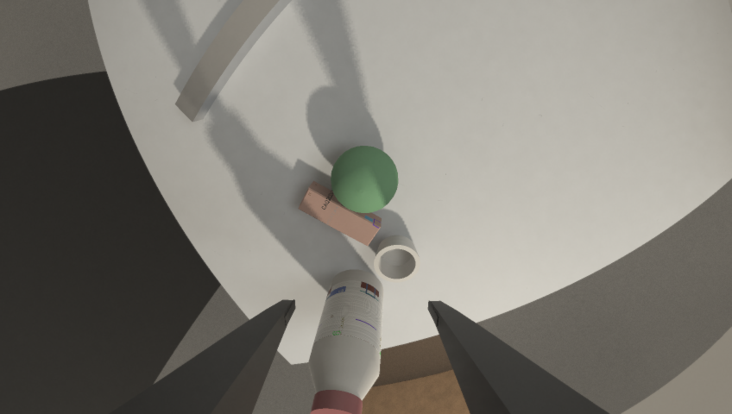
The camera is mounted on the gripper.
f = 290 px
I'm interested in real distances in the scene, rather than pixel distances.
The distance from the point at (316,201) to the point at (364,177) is 0.051 metres.
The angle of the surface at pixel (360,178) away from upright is 70°.
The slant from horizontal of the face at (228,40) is 0°.
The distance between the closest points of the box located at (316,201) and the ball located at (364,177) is 0.006 metres.
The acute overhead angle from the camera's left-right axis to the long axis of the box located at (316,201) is 30°.
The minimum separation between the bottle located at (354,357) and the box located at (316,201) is 0.034 metres.
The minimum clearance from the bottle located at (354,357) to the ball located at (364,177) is 0.066 metres.
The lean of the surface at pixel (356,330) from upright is 0°.
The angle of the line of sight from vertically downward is 24°.
